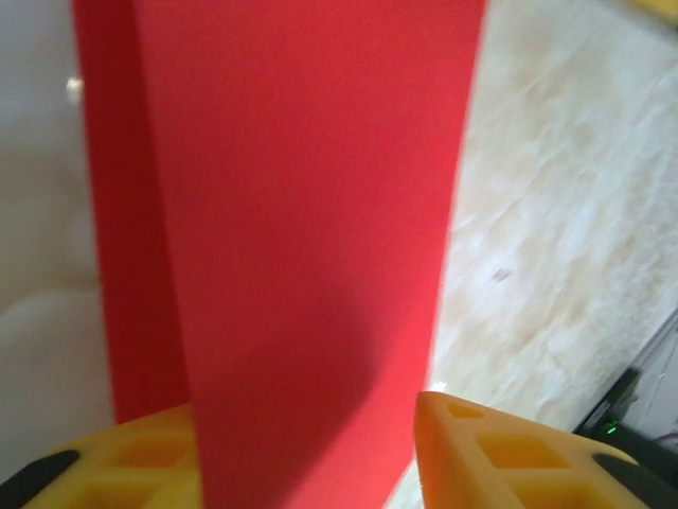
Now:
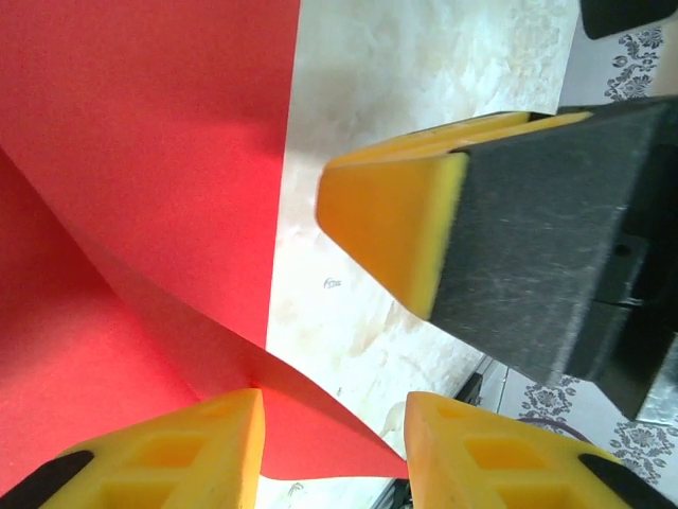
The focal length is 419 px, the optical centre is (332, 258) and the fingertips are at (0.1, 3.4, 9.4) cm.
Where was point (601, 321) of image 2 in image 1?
out of view
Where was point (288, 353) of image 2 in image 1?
[452, 352]
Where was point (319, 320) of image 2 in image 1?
[485, 316]
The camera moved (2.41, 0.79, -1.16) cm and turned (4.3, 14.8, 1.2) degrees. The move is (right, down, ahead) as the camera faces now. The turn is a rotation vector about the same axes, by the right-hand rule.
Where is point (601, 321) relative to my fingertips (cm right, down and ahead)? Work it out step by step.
Same point in image 1: out of view, so can't triangulate
Estimated depth ≈ 8.1 cm
Right of the camera = (x − centre x) × depth / focal length = (601 − 332) × 8.1 / 419 = 5.2 cm
Down from the camera = (y − centre y) × depth / focal length = (321 − 258) × 8.1 / 419 = 1.2 cm
From the fingertips = (right, down, depth) − fingertips = (5.2, 1.2, 8.1) − (0.1, 3.4, 9.4) = (5.1, -2.2, -1.3) cm
Would the fingertips close on that exact spot? no
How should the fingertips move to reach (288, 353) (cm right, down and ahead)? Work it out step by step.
Same point in image 1: (452, 352)
Lens distortion: small
Without the rotation = (452, 352) rotated by (-4.3, -14.8, -1.2) degrees = (344, 380)
Disparity in x = 344 − 288 = 56 px
Pixels from centre = 344 − 332 = 12 px
Depth = (focal length × move right − pixels from centre × move ahead) / disparity = (419 × 2.41 − 12 × (-1.16)) / 56 = (1009.79 − (-13.92)) / 56 = 1023.71 / 56 = 18.3 cm
Right of the camera = (x − centre x) × depth / focal length = (288 − 332) × 18.3 / 419 = -1.9 cm
Down from the camera = (y − centre y) × depth / focal length = (353 − 258) × 18.3 / 419 = 4.1 cm
From the fingertips = (right, down, depth) − fingertips = (-1.9, 4.1, 18.3) − (0.1, 3.4, 9.4) = (-2.0, 0.7, 8.9) cm
Would the fingertips close on that exact spot? no
